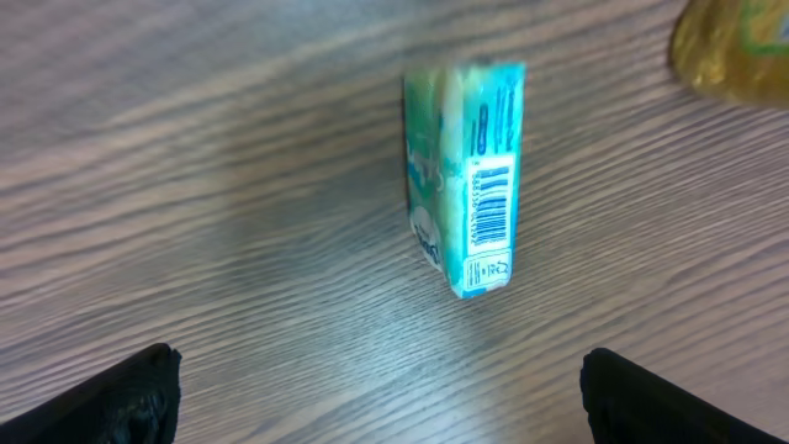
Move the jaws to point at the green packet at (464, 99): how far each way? 2.1 centimeters right, 5.5 centimeters up.
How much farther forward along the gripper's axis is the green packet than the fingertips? 4.9 centimeters.
